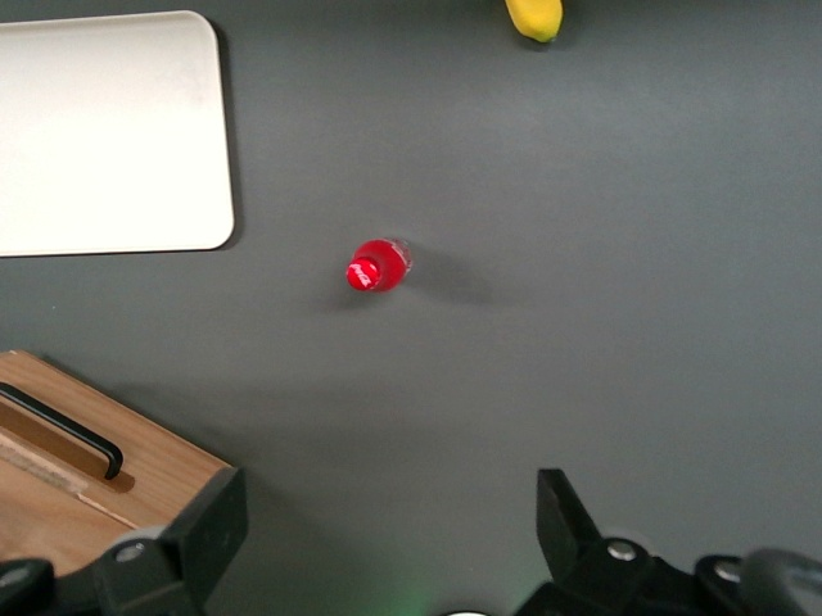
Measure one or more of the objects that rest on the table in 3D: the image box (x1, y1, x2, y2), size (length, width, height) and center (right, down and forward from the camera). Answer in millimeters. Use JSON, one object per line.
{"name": "red bottle", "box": [347, 239, 412, 293], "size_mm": [44, 42, 190], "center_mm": [-24, -48, 505]}

